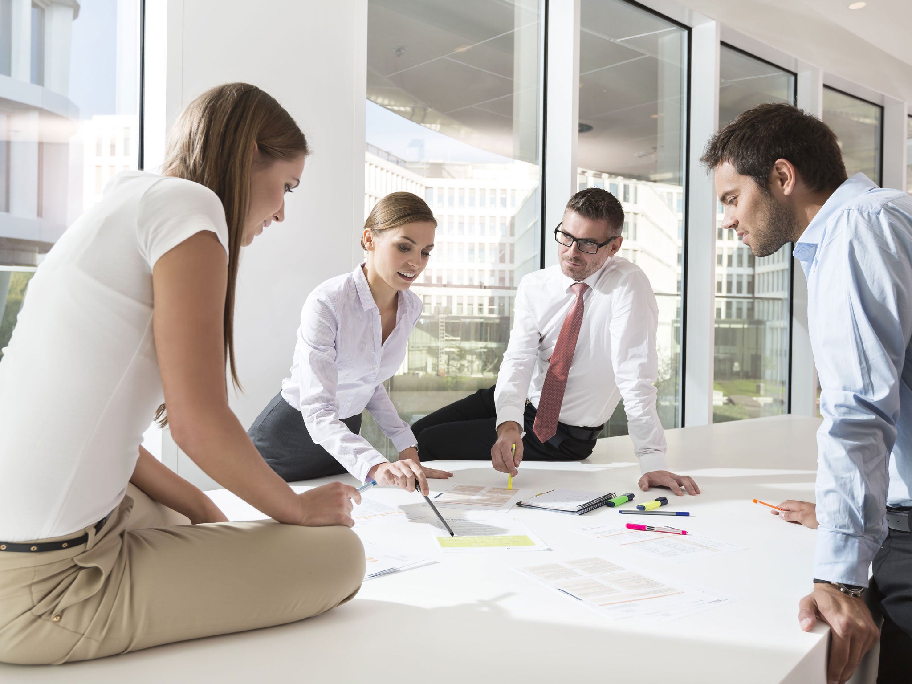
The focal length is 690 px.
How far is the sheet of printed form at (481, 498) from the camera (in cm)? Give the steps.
Opposite edges: (437, 495), (519, 500)
True size ~ 26.5 cm
Size in the image = sqrt((519 - 437)**2 + (500 - 495)**2) = 82 px
Distance = focal length * true size / size in the image = 690 * 26.5 / 82 = 223.0 cm
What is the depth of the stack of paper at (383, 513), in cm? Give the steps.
Opposite edges: (351, 516), (404, 511)
True size ~ 15.3 cm
Size in the image = sqrt((404 - 351)**2 + (516 - 511)**2) = 53 px
Distance = focal length * true size / size in the image = 690 * 15.3 / 53 = 199.2 cm
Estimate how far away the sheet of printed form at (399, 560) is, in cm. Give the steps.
Opposite edges: (365, 563), (436, 562)
True size ~ 16.3 cm
Size in the image = sqrt((436 - 365)**2 + (563 - 562)**2) = 71 px
Distance = focal length * true size / size in the image = 690 * 16.3 / 71 = 158.4 cm
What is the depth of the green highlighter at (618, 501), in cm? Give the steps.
Opposite edges: (606, 505), (634, 495)
True size ~ 9.3 cm
Size in the image = sqrt((634 - 606)**2 + (505 - 495)**2) = 30 px
Distance = focal length * true size / size in the image = 690 * 9.3 / 30 = 213.9 cm
